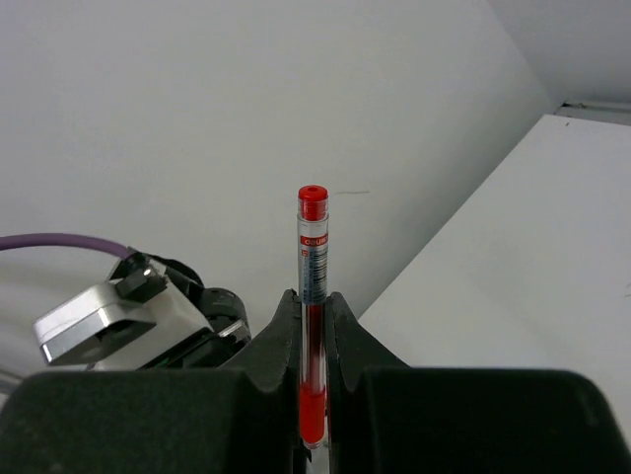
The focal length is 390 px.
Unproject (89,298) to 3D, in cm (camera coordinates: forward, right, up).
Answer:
(18.3, -11.1, -2.7)

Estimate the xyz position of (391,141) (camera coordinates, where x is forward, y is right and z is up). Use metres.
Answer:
(0.787, 0.140, 0.203)

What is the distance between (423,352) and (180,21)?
666 mm

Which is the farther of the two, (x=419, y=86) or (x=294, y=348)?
(x=419, y=86)

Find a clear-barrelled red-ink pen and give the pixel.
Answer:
[313, 237]

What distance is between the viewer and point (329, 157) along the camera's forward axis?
765 millimetres

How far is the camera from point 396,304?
0.762 m

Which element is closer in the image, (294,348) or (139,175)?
(294,348)

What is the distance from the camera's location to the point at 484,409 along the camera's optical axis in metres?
0.032

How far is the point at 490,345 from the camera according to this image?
0.566 meters

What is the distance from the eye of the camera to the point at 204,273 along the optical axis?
31.08 inches

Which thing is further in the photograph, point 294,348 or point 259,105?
point 259,105

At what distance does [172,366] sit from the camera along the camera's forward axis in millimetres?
209

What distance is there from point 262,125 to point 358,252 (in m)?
0.340

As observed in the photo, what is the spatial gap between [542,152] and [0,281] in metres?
1.002

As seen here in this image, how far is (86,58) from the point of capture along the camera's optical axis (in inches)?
23.51

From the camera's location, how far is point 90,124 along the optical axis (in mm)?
634

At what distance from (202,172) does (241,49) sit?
0.221 metres
